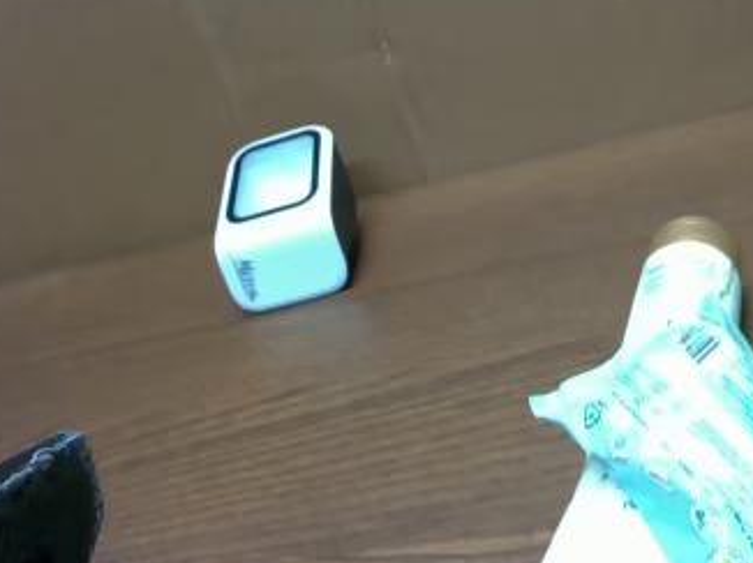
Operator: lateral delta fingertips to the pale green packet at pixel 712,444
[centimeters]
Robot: right: 8.0
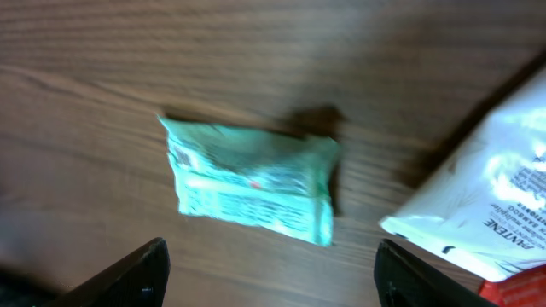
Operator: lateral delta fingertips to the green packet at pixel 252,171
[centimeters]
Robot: left: 1.1
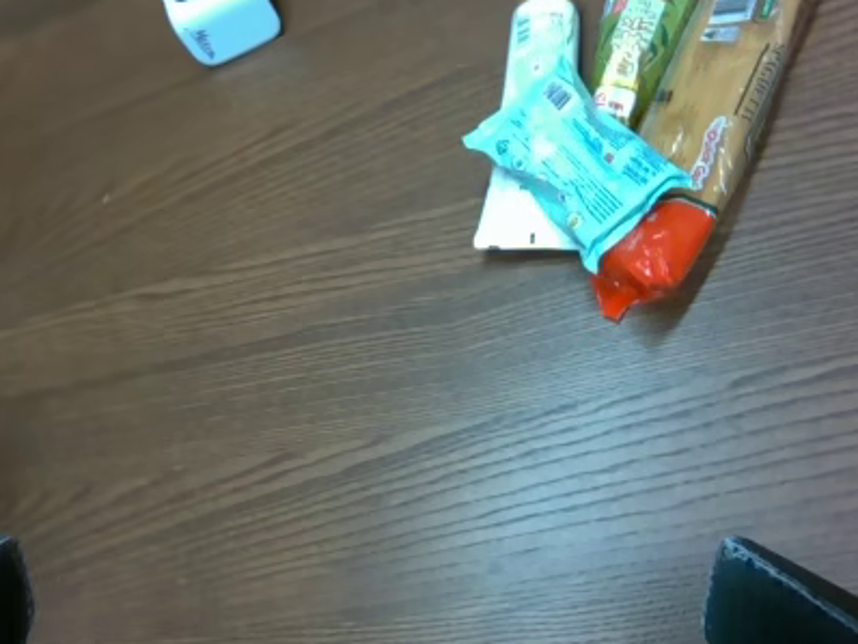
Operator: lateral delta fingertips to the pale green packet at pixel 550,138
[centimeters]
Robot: right: 11.4
